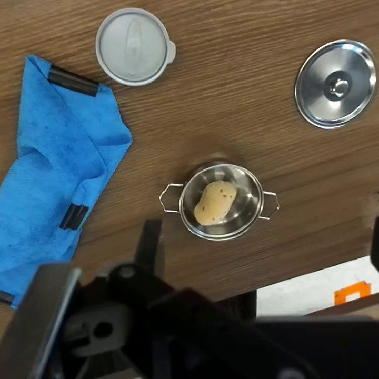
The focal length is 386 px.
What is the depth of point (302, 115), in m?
0.453
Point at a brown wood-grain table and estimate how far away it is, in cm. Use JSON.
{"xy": [315, 168], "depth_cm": 48.7}
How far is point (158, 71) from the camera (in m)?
0.367
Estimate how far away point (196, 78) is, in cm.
42.1
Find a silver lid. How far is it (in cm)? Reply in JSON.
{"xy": [335, 85], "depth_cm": 44.3}
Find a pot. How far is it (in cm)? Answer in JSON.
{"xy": [246, 207], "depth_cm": 48.7}
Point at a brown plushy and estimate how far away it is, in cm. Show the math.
Location: (215, 202)
Endpoints: (203, 225), (226, 181)
Size in pixels = √((226 - 203)² + (225 - 181)²) = 50 px
Physical size ≈ 6.3 cm
Distance from the camera = focal length · physical size / size in pixels = 386 · 6.3 / 50 = 48.6 cm
